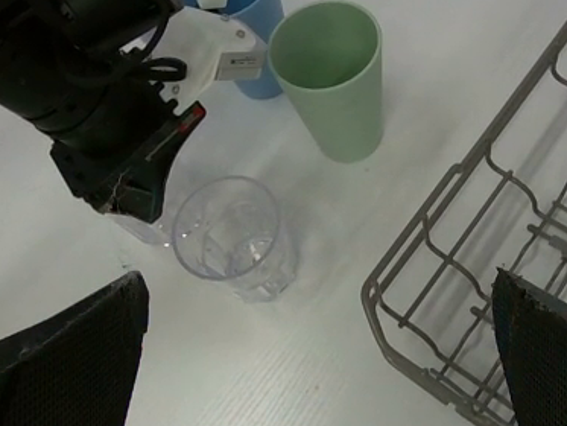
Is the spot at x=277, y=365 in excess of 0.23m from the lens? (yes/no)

yes

